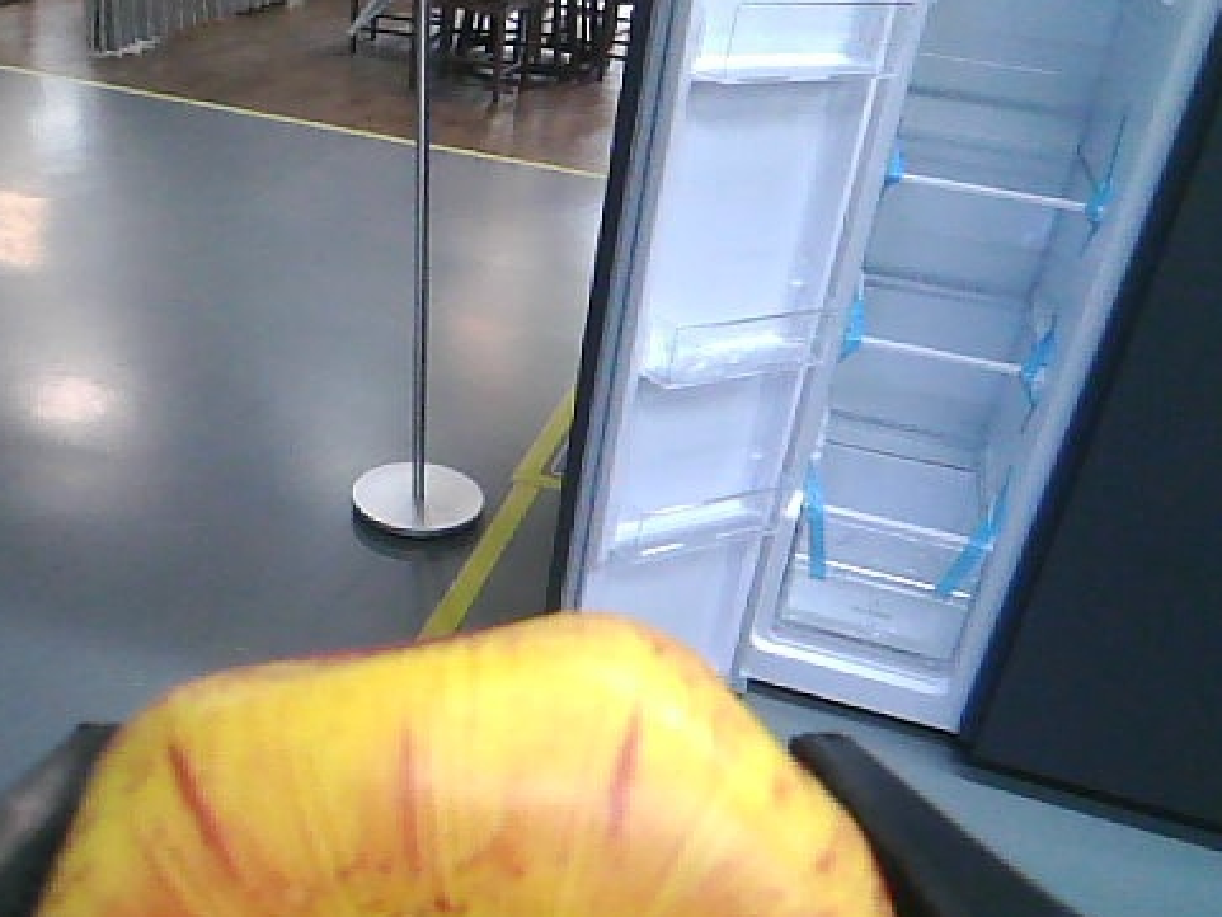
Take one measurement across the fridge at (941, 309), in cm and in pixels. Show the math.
Physical size ≈ 71.9 cm
Edge pixels: (600, 255), (1129, 339)
Apparent size = √((1129 − 600)² + (339 − 255)²) = 536 px
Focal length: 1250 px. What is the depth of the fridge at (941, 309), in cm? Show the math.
Depth = focal length × physical size / apparent size = 1250 × 71.9 / 536 = 167.7 cm
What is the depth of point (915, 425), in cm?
230.0
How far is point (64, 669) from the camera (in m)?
2.06
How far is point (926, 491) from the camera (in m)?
2.22
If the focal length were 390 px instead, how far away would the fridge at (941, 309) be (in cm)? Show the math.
Depth = focal length × physical size / apparent size = 390 × 71.9 / 536 = 52.3 cm
